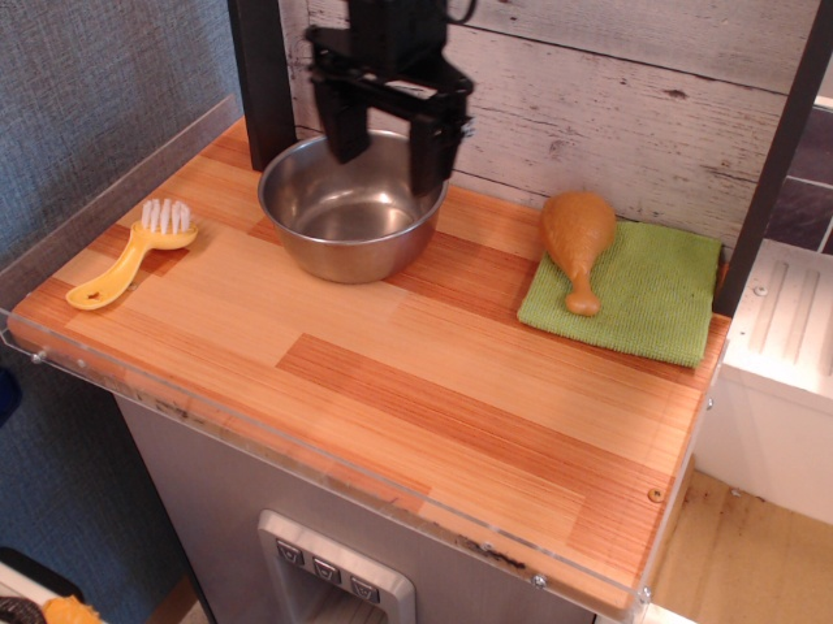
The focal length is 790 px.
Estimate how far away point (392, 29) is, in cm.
36.0
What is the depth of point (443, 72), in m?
0.375
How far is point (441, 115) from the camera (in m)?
0.376
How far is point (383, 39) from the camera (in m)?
0.365
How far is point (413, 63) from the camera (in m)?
0.382
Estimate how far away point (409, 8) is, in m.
0.362
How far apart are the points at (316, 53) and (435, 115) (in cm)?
8.2
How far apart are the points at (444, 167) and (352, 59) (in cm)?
7.3
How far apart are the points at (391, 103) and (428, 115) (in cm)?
2.9
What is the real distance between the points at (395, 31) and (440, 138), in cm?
5.4
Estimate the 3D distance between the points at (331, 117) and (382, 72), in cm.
5.0
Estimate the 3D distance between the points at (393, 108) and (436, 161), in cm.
3.5
